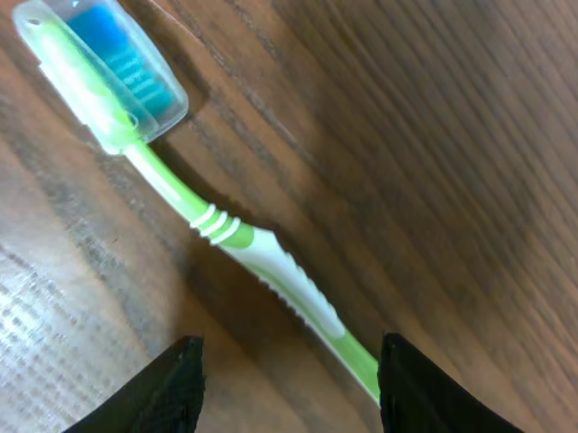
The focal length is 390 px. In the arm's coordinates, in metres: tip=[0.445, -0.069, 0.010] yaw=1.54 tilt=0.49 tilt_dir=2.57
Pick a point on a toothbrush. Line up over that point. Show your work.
Toothbrush: pixel (58, 41)
Spot straight below the gripper: (261, 328)
Gap right in the image ≈ -0.049 m
Gap up in the image ≈ 0.073 m
Image right, in the arm's axes = (cos(yaw), sin(yaw)) = (cos(1.54), sin(1.54)) = (0.031, 1.000)
Image up, in the arm's axes = (-sin(yaw), cos(yaw)) = (-1.000, 0.031)
Move = gap right × image right + gap up × image up = -0.049 × (0.031, 1.000) + 0.073 × (-1.000, 0.031) = (-0.075, -0.047) m
New position = tip + move = (0.445, -0.069) + (-0.075, -0.047) = (0.370, -0.116) m
Distance to move = √((-0.075)² + (-0.047)²) = 0.089 m
Lined up before the move (within 0.02 m)? 0.089 ≥ 0.02, so no
